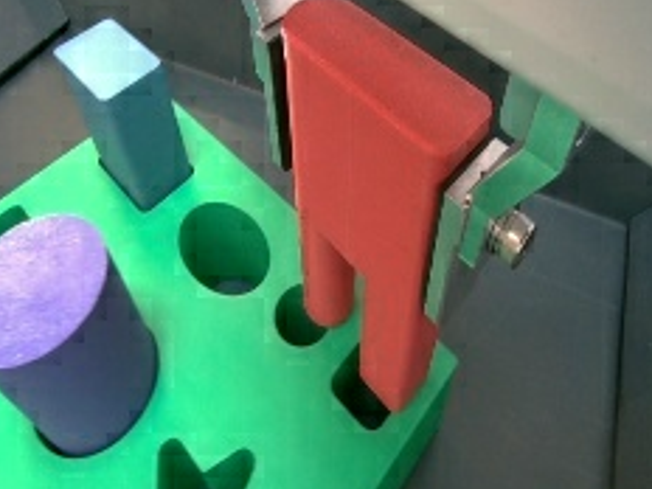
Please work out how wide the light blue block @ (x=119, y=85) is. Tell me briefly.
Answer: About 1.8 inches, judging by the image.
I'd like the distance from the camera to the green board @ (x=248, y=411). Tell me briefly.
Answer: Approximately 7.1 inches.
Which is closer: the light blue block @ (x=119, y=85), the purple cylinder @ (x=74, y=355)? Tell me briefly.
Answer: Going with the purple cylinder.
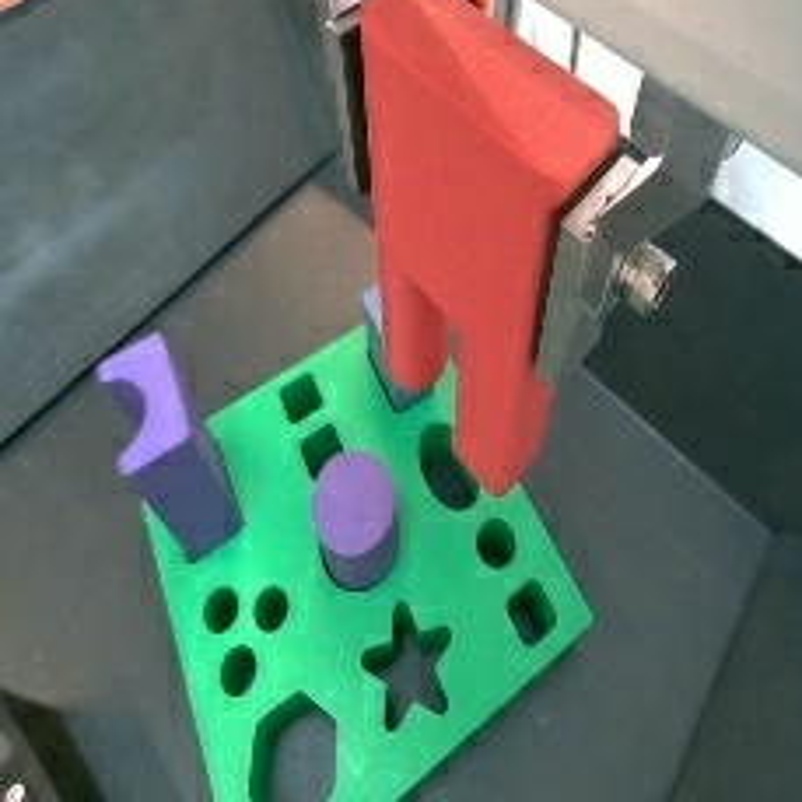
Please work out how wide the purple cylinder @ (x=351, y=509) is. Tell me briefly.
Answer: About 1.8 inches, judging by the image.
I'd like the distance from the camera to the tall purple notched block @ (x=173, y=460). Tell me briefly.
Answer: Approximately 11.3 inches.
